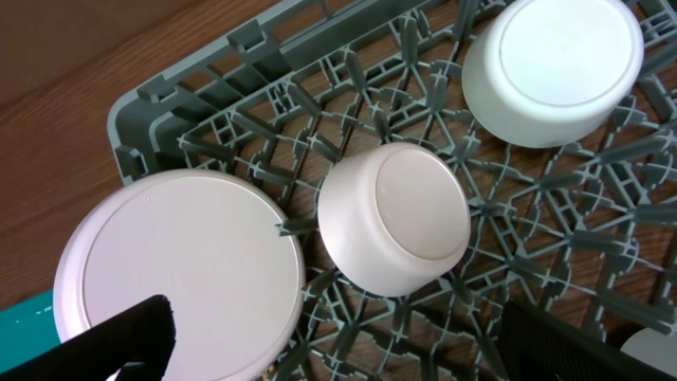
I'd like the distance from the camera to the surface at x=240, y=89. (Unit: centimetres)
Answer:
Roughly 35.4 centimetres.
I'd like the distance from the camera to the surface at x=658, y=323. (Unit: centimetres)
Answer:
Roughly 22.8 centimetres.
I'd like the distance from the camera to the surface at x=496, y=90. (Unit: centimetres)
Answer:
Roughly 24.4 centimetres.
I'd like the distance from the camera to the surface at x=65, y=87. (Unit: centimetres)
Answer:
Roughly 45.9 centimetres.
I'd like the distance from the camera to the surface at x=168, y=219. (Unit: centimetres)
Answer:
Roughly 25.9 centimetres.
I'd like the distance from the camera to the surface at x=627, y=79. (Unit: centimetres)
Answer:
Roughly 21.7 centimetres.
